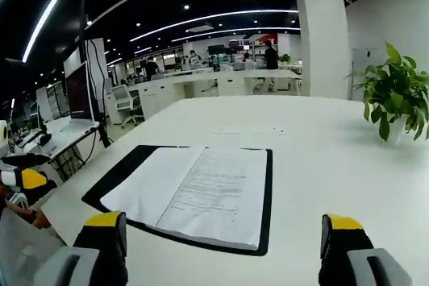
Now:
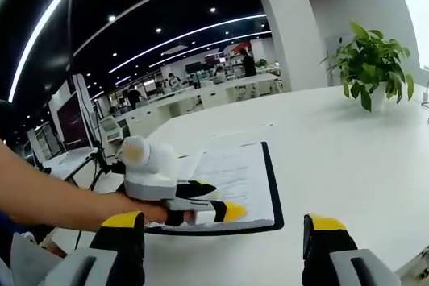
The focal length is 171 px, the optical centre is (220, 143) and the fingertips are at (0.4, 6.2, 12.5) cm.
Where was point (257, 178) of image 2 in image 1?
[253, 193]
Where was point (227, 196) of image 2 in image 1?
[217, 207]
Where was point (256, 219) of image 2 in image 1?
[239, 242]
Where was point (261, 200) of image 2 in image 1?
[250, 220]
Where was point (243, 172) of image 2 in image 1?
[240, 181]
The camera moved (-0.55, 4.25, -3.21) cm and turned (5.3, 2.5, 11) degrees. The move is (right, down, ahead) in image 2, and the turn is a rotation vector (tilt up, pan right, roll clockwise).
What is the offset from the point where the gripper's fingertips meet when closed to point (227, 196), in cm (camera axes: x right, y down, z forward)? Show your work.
Same point in image 1: (217, 207)
Lens distortion: small
Corrected for the turn = (217, 207) rotated by (-5.3, -2.5, -11) degrees = (224, 226)
Parallax in y = 226 − 196 = 30 px
Pixels from centre = 226 − 143 = 83 px
Depth = (focal length × move down − pixels from centre × move ahead) / parallax = (171 × 4.25 − 83 × (-3.21)) / 30 = (726.75 − (-266.43)) / 30 = 993.18 / 30 = 33.1 cm
Right of the camera ≈ 1.4 cm
Down from the camera ≈ 10.8 cm
From the fingertips = (right, down, depth) − fingertips = (1.4, 10.8, 33.1) − (0.4, 6.2, 12.5) = (1.0, 4.6, 20.6) cm
Between the fingers? no
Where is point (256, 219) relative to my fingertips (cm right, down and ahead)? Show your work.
Same point in image 1: (239, 242)
Lens distortion: too large to triangulate
Estimated depth ≈ 25.2 cm
Right of the camera ≈ 5.7 cm
Down from the camera ≈ 12.3 cm
From the fingertips = (right, down, depth) − fingertips = (5.7, 12.3, 25.2) − (0.4, 6.2, 12.5) = (5.3, 6.1, 12.7) cm
Between the fingers? no
